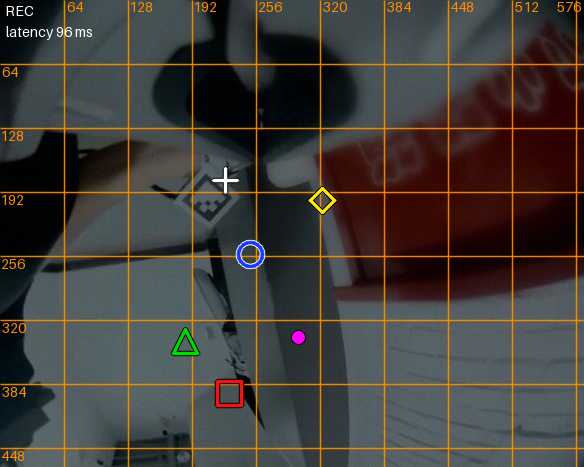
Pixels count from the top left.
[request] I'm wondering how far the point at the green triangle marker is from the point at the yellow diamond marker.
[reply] 2870 millimetres
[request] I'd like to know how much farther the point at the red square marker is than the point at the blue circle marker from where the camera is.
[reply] 1554 millimetres
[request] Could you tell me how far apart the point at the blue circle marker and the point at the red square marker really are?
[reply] 3109 millimetres
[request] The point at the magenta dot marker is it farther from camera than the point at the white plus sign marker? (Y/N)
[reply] Y
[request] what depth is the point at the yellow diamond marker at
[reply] 475 millimetres
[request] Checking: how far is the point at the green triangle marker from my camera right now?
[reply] 1991 millimetres
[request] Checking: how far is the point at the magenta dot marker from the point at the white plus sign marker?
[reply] 354 millimetres
